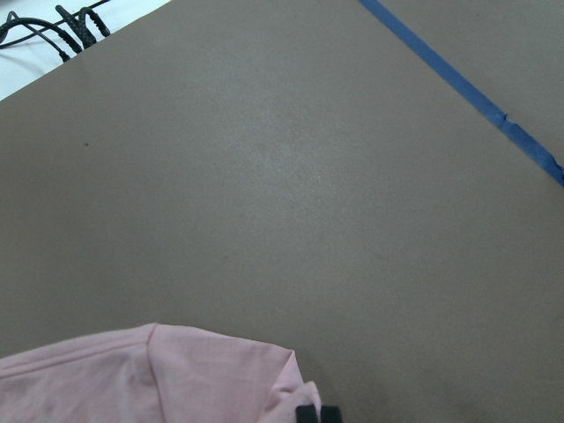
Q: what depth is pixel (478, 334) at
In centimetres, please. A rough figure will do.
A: Roughly 20 centimetres from the viewpoint.
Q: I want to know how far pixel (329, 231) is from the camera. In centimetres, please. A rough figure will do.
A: It's about 23 centimetres away.
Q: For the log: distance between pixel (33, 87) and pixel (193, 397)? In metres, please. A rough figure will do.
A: Roughly 0.25 metres in a straight line.
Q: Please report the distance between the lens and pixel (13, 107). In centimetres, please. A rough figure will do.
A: About 29 centimetres.
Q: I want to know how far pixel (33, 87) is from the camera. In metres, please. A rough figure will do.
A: Approximately 0.30 metres.
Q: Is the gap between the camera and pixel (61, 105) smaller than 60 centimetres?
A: yes
